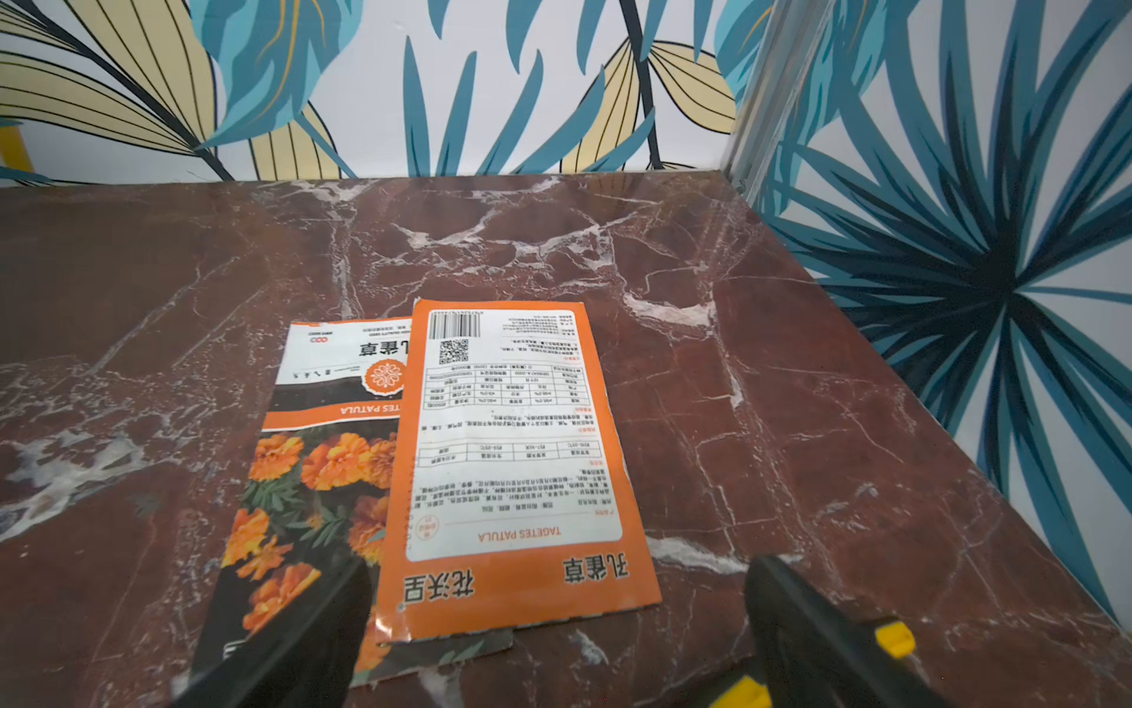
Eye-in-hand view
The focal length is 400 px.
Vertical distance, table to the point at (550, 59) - 8cm
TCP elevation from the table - 8cm
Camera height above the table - 19cm
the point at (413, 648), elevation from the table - 0cm
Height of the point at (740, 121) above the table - 3cm
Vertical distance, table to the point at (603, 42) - 9cm
